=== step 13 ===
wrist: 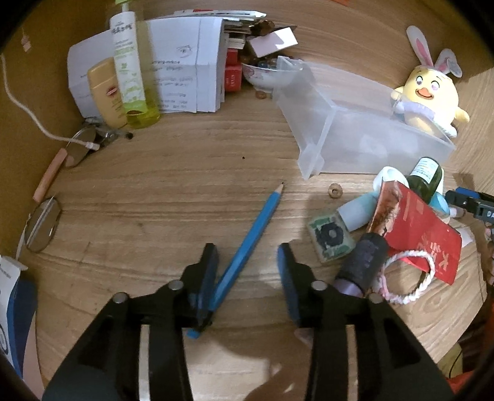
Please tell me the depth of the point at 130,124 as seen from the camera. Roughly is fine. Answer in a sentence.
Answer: The camera sees the point at 130,124 at a depth of 21 cm.
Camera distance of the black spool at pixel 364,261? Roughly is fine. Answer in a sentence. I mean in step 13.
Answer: Relative to the camera, the black spool at pixel 364,261 sits at a depth of 10 cm.
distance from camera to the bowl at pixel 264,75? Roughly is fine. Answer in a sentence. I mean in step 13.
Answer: The distance from the camera to the bowl at pixel 264,75 is 25 cm.
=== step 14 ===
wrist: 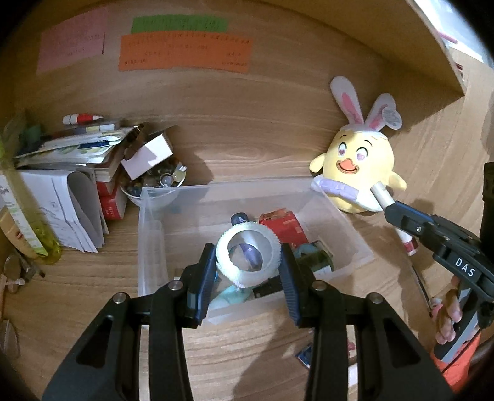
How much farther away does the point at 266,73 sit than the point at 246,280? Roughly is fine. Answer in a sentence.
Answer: Along the optical axis, the point at 266,73 lies beyond the point at 246,280 by 17 cm.
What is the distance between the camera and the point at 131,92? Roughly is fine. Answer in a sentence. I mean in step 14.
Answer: From where the picture was taken, the point at 131,92 is about 23 cm away.
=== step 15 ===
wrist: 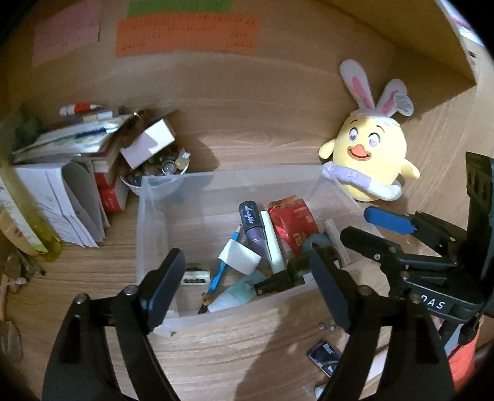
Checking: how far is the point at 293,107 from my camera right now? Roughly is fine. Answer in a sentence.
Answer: The distance from the camera to the point at 293,107 is 32 cm.
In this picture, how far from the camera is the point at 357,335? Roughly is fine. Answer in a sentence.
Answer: Along the camera's viewing axis, the point at 357,335 is 5 cm out.
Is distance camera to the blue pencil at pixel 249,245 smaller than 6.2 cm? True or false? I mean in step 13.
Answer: false
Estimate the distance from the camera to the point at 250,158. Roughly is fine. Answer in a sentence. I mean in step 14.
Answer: The camera is separated from the point at 250,158 by 38 cm.
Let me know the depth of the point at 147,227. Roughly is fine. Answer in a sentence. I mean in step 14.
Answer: The image puts the point at 147,227 at a depth of 19 cm.
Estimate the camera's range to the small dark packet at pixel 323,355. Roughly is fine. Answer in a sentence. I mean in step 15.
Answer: The small dark packet at pixel 323,355 appears at a camera distance of 15 cm.
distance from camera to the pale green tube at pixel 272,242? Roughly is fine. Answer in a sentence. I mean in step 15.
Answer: Relative to the camera, the pale green tube at pixel 272,242 sits at a depth of 24 cm.
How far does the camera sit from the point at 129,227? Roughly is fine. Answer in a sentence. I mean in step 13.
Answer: The point at 129,227 sits 14 cm from the camera.
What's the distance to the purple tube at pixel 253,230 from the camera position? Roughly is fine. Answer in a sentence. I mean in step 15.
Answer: The scene depth at the purple tube at pixel 253,230 is 24 cm.
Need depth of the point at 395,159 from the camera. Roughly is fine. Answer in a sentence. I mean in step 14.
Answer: Relative to the camera, the point at 395,159 sits at a depth of 33 cm.
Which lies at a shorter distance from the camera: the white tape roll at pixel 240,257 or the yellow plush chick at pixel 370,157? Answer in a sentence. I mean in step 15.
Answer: Of the white tape roll at pixel 240,257 and the yellow plush chick at pixel 370,157, nearest the camera position is the white tape roll.
